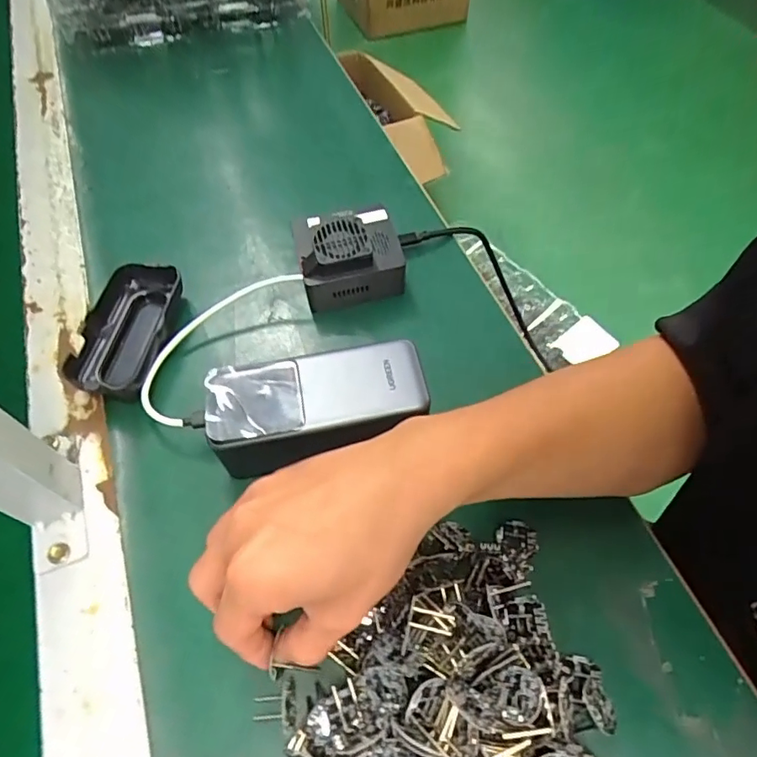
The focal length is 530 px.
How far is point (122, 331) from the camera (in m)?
0.371
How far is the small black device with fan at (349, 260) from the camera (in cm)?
40.7
